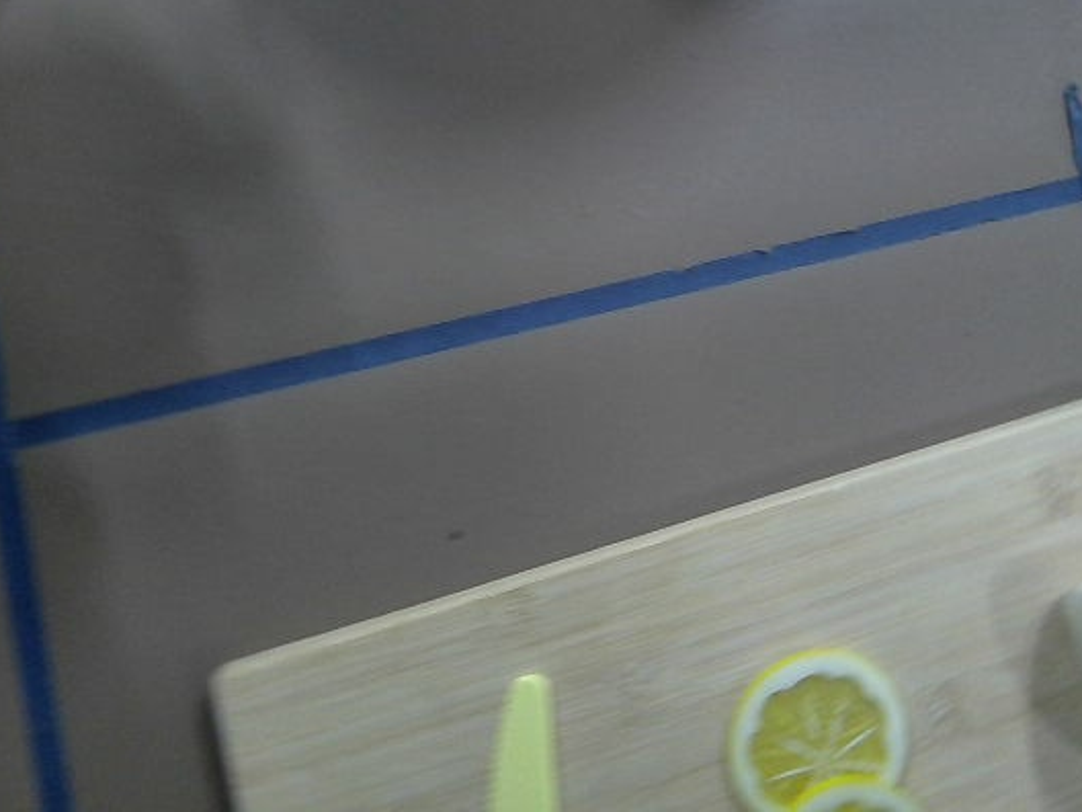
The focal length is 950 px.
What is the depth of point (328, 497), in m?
0.315
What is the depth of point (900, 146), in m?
0.361
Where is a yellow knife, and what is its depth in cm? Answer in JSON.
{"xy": [523, 776], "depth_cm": 29.4}
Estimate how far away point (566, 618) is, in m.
0.305
